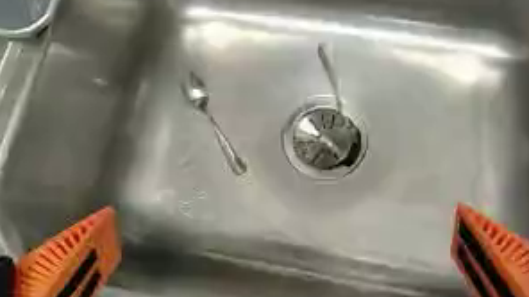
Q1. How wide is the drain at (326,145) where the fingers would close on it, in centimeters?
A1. Approximately 10.5 cm

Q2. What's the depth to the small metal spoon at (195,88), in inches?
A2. Approximately 22.7 in

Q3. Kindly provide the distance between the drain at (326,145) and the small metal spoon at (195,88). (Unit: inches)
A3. Approximately 7.5 in

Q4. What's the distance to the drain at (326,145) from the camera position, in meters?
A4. Approximately 0.560 m

